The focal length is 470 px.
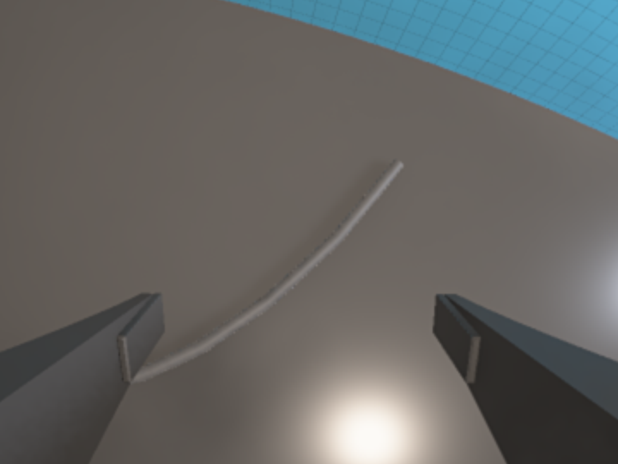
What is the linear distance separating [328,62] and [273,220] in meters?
0.107

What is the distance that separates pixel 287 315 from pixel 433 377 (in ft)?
0.275

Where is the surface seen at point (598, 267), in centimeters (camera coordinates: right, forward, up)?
(18.8, 27.0, -2.8)

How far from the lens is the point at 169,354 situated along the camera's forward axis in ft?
0.711

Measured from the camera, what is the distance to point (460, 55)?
1.729 feet

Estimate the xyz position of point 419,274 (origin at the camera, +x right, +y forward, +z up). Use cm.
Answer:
(6.0, 25.1, -2.3)

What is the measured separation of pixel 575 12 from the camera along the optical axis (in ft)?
1.329

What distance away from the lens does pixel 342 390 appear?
22.9 centimetres

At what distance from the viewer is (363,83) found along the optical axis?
0.278 m

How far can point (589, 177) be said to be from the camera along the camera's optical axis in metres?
0.287

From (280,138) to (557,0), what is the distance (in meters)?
0.356

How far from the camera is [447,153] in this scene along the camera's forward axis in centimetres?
27.3

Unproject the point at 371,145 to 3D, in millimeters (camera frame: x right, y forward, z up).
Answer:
(36, 267, 49)

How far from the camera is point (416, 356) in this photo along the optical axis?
0.239 meters

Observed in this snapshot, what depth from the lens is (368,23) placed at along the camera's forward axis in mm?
519
